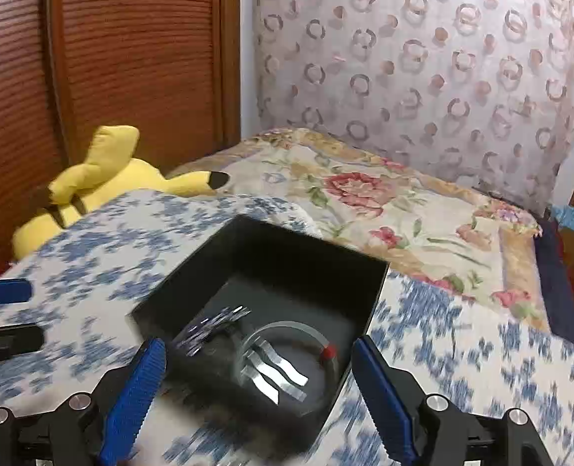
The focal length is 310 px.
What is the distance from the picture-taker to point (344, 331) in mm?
227

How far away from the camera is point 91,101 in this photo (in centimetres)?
70.4

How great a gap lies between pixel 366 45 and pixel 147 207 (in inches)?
73.11

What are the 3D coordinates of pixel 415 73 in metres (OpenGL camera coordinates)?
(0.806, 0.996, -1.600)

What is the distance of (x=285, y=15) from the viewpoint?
172.5cm

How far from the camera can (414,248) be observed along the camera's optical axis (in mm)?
806

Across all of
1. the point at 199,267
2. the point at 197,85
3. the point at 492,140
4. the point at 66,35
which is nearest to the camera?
the point at 199,267

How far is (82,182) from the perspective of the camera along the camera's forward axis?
530 mm

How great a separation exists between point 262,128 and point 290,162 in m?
1.244

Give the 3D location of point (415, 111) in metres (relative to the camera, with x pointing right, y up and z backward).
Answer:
(0.820, 0.780, -1.722)

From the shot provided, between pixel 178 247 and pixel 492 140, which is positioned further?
pixel 492 140

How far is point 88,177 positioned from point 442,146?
1907mm

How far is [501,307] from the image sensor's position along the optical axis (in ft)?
1.994

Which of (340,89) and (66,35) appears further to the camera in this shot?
(340,89)

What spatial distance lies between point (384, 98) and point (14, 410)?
209.8 cm

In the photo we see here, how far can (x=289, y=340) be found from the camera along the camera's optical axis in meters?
0.219

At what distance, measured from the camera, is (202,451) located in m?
0.146
